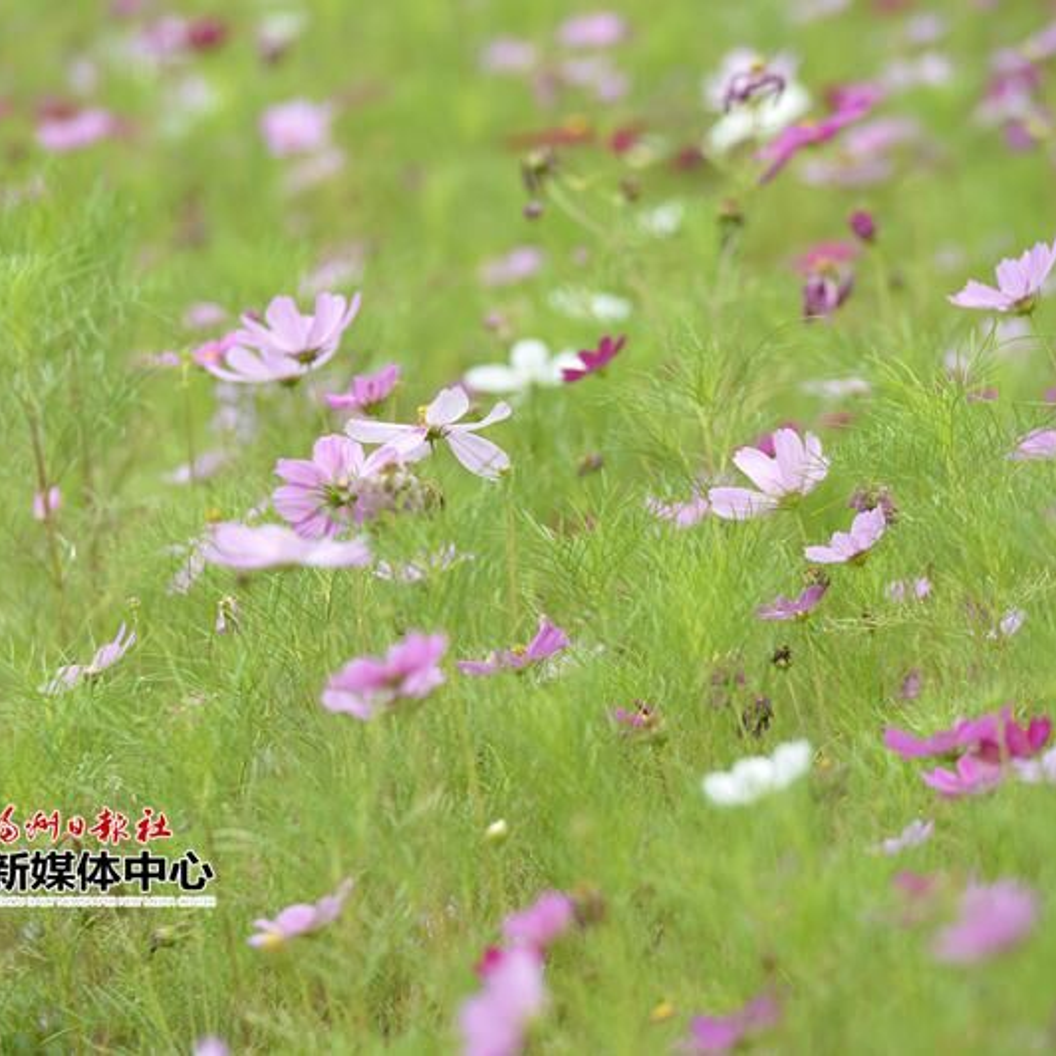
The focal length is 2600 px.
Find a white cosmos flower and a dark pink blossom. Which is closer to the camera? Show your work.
White cosmos flower: pixel (521, 370), depth ~ 140.5 cm
Dark pink blossom: pixel (388, 677), depth ~ 99.8 cm
Comparison: 99.8 < 140.5
Answer: dark pink blossom
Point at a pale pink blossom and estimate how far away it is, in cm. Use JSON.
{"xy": [441, 429], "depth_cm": 112.3}
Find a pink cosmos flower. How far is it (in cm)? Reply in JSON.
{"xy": [276, 548], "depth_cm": 102.0}
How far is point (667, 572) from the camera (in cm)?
112.5
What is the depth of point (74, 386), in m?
1.325
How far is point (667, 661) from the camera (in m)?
1.119
